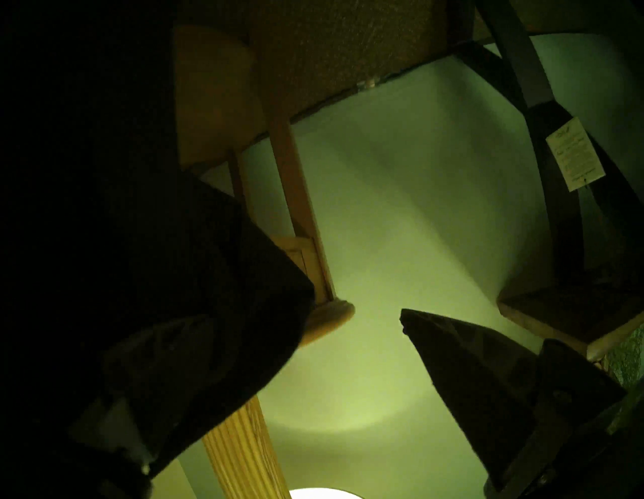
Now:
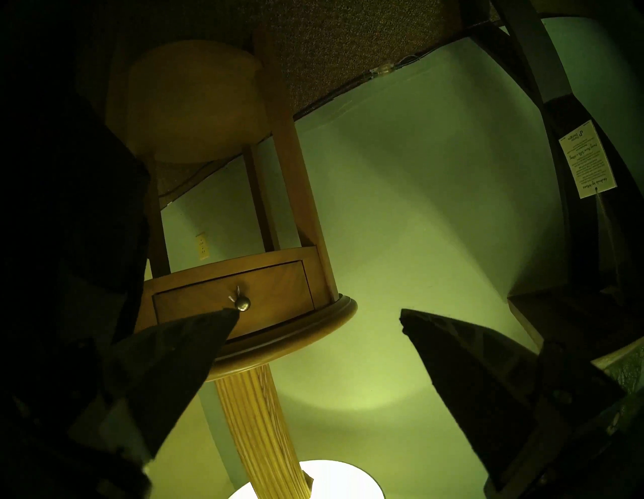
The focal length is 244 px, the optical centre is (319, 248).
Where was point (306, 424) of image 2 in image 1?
[289, 451]
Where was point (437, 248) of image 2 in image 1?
[426, 254]
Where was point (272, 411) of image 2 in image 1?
[258, 432]
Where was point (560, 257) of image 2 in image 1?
[546, 259]
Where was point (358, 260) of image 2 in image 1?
[345, 269]
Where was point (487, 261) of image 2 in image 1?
[475, 265]
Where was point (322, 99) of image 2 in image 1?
[309, 110]
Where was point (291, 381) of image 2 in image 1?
[272, 404]
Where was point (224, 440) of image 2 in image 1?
[196, 471]
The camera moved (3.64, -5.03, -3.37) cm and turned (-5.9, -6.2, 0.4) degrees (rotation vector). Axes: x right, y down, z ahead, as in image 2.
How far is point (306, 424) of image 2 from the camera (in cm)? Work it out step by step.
Match in image 1: (289, 451)
Lens distortion: too large to triangulate
Depth: about 84.7 cm
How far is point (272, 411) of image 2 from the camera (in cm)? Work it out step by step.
Match in image 1: (258, 432)
Lens distortion: too large to triangulate
Depth: about 47.2 cm
